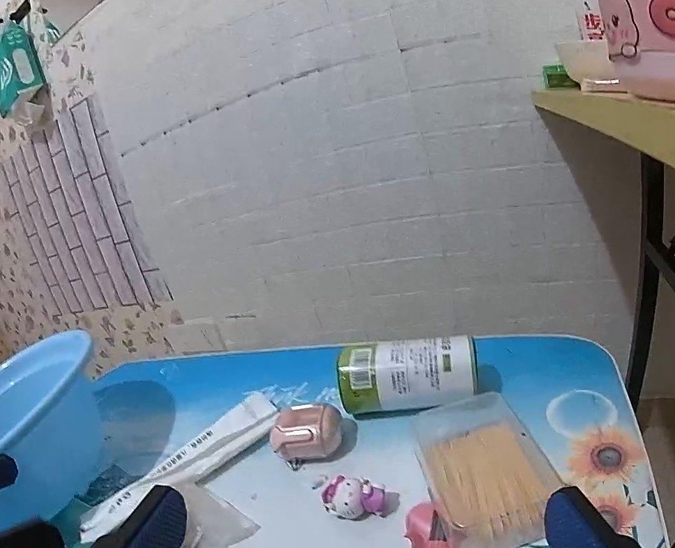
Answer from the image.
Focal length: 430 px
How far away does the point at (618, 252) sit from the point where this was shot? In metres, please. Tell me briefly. Somewhere near 0.667 m.
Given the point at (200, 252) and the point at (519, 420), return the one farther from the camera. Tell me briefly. The point at (200, 252) lies farther out.
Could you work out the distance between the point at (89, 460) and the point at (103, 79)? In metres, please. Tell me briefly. Around 0.914 m.
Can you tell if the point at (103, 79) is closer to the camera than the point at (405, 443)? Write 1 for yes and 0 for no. 0
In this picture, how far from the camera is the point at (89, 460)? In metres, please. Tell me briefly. 0.293 m.
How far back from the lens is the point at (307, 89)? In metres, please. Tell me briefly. 0.738 m or so.
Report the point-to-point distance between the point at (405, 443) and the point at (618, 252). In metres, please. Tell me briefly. My estimate is 0.646 m.
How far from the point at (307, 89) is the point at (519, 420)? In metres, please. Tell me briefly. ~0.682 m
